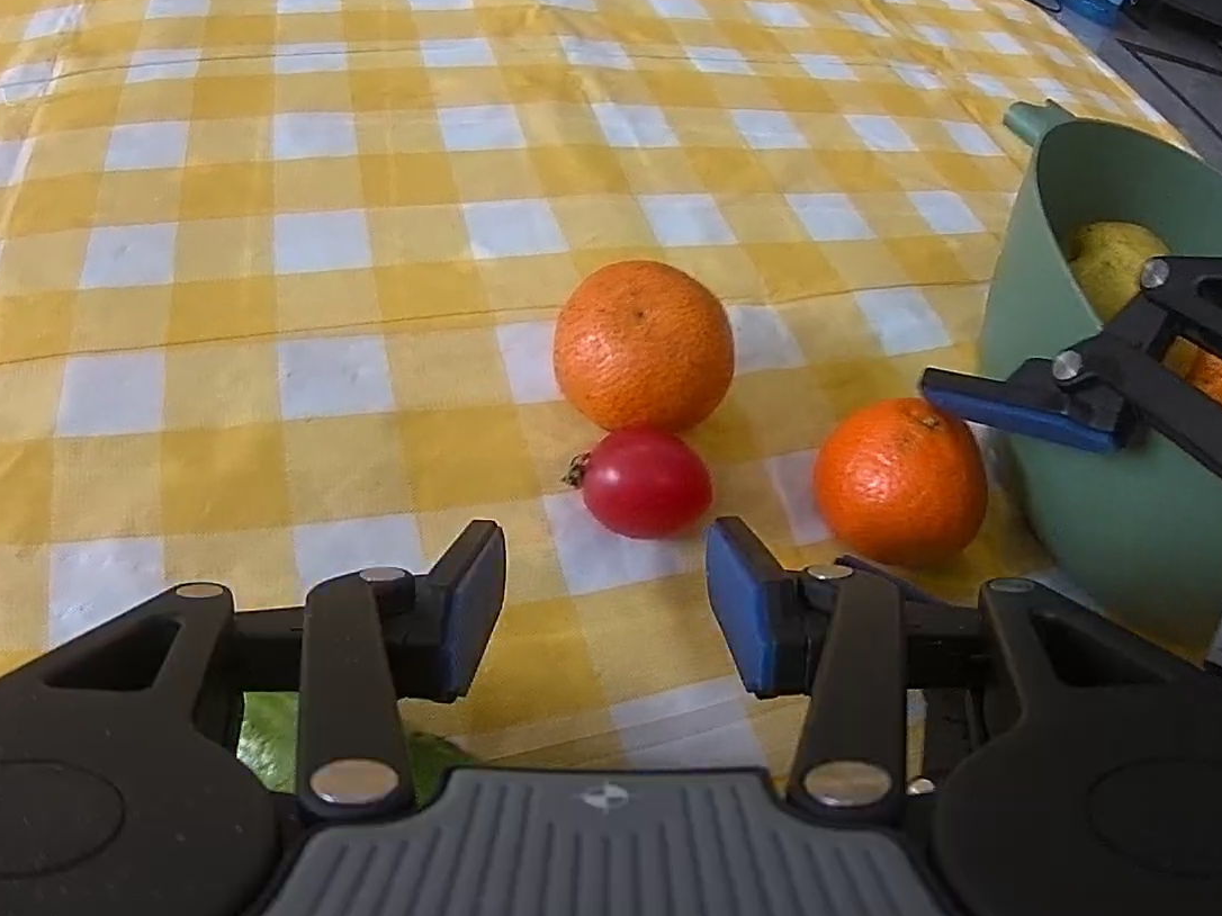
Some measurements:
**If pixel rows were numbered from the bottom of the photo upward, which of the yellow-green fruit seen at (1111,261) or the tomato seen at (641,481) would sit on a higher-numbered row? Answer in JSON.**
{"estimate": "the yellow-green fruit"}

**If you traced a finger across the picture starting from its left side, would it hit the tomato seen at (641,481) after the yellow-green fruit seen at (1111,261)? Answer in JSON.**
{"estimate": "no"}

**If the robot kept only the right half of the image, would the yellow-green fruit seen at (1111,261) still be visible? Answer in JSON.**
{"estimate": "yes"}

